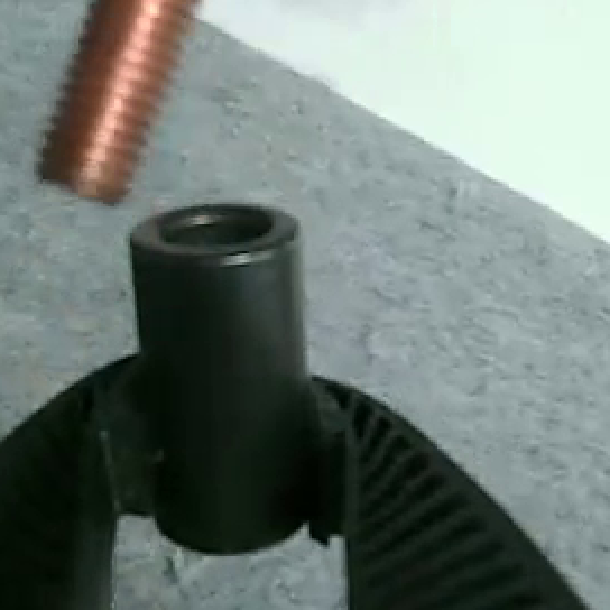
> Tell me the actual length of the dark steel sleeve near (225, 389).
Around 3.9 cm
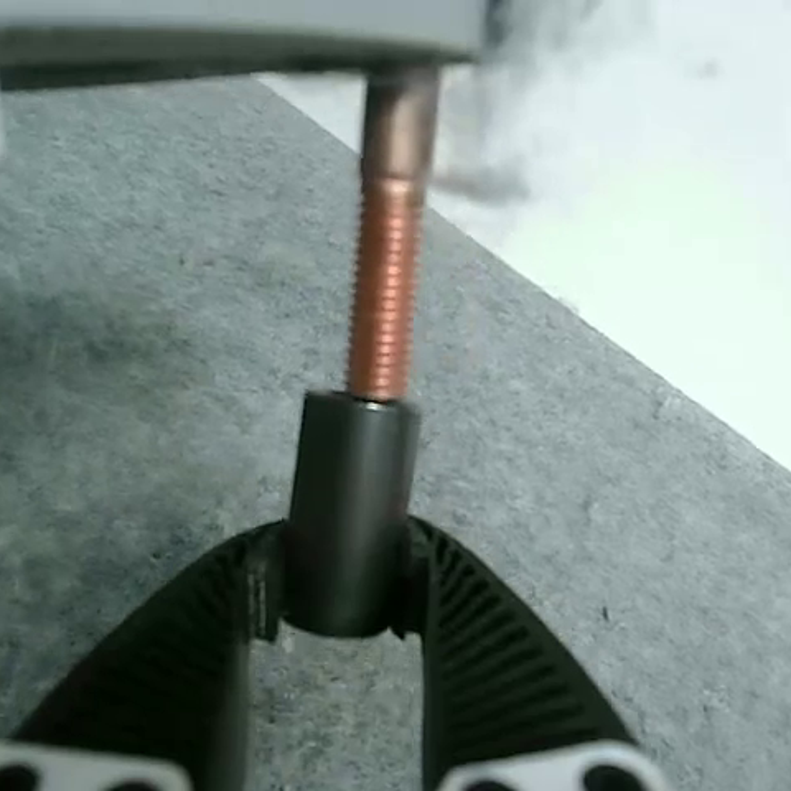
> Tell me the actual length of the copper bolt.
Around 5.0 cm
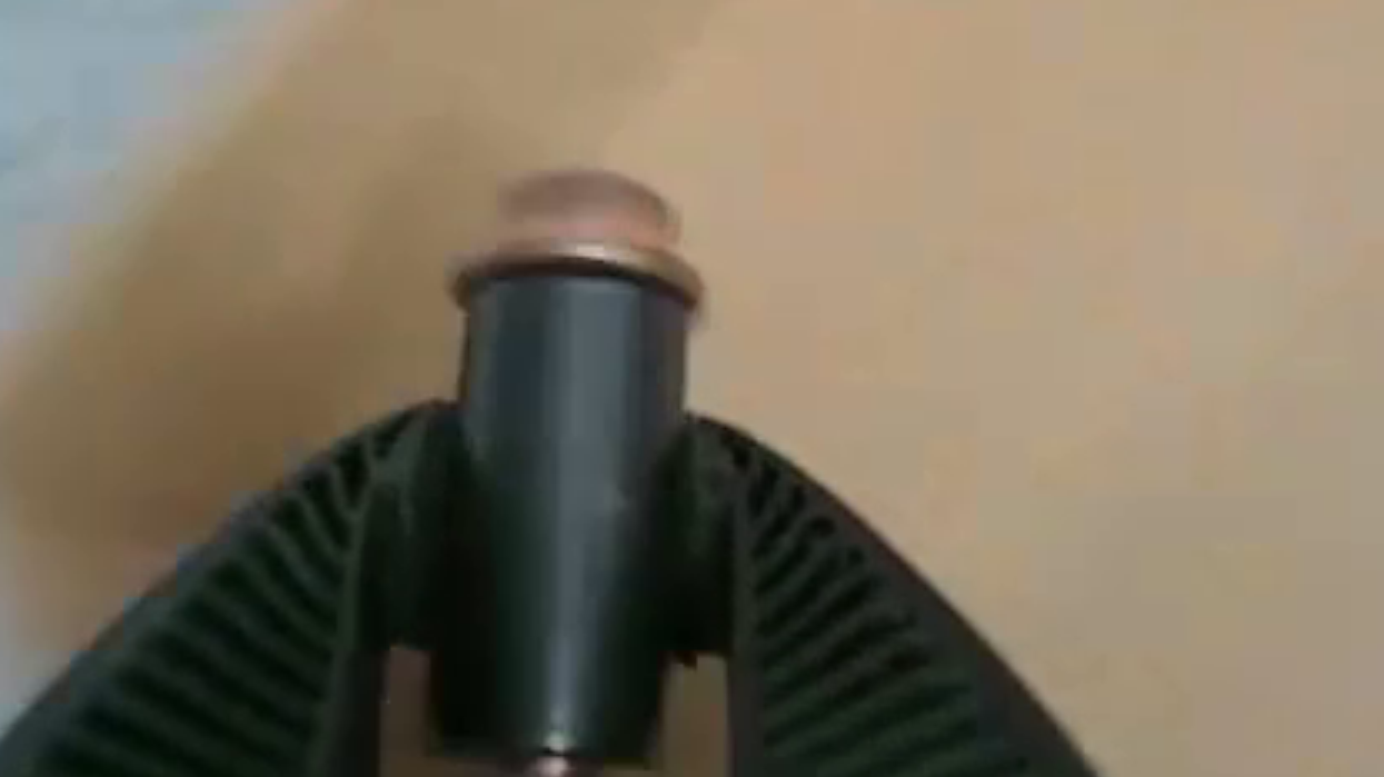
> Tell me the actual length of the dark cylinder near (555, 621).
Around 3.8 cm
